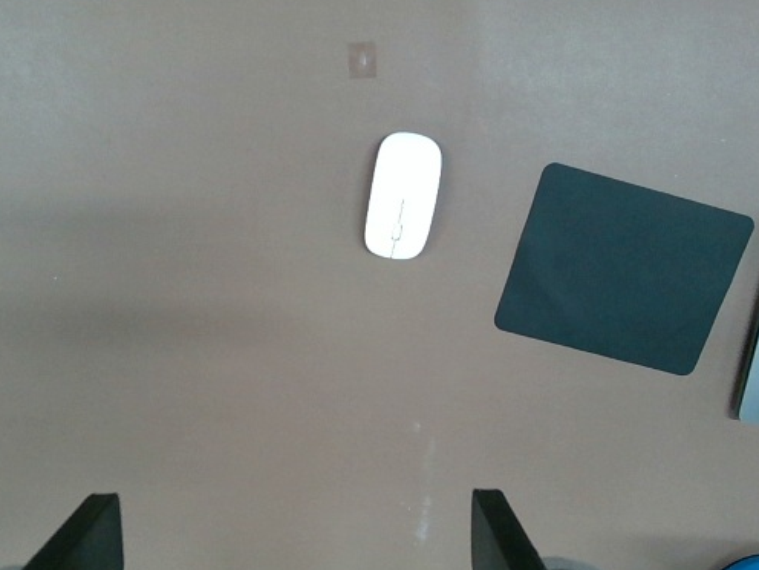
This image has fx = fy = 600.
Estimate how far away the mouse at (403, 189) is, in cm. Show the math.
Physical span ≈ 11.1 cm
Edge pixels: (393, 257), (413, 133)
Span in the image = sqrt((413 - 393)^2 + (257 - 133)^2) = 126 px
Distance from the camera = focal length * physical span / span in the image = 600 * 11.1 / 126 = 52.9 cm
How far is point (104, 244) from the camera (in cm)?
55.1
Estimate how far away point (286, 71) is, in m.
0.52
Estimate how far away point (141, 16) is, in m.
0.51
